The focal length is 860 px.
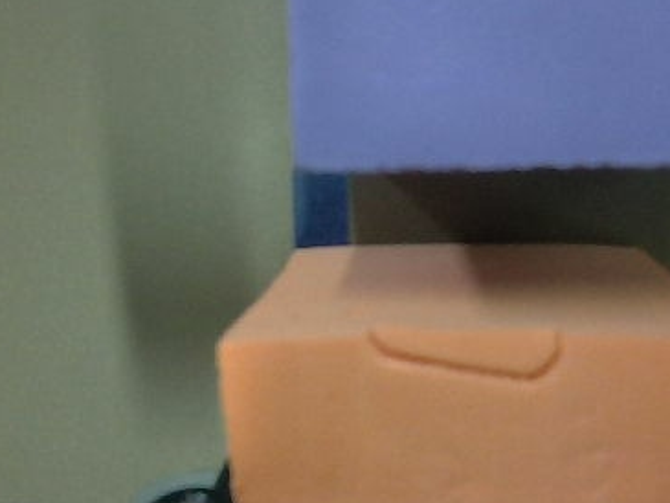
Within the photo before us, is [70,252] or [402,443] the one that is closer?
[402,443]

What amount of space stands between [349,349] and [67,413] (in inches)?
3.53

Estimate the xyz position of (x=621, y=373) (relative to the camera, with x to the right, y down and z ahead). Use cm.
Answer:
(3.3, 1.4, 9.7)

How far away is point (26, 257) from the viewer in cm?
16.5

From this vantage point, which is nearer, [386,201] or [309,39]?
[309,39]

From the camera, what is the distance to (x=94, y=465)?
0.171 m

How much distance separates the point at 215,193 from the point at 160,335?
0.029 metres

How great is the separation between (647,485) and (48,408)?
4.53 inches

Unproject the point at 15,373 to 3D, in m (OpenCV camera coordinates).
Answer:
(-0.060, 0.023, 0.169)

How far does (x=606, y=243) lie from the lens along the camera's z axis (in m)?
0.152

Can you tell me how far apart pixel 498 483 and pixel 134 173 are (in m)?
0.091

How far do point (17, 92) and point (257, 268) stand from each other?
5.4 centimetres

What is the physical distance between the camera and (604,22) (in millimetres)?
85

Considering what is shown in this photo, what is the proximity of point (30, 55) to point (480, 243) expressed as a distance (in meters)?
0.087

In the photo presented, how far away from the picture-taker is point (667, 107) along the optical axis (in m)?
0.086

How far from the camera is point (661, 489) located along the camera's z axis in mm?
99

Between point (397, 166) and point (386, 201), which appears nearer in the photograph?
point (397, 166)

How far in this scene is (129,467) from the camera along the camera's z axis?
0.170m

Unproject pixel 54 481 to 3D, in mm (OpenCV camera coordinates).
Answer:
(-54, 44, 173)

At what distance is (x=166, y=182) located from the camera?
15.9cm

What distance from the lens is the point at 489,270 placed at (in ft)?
0.426
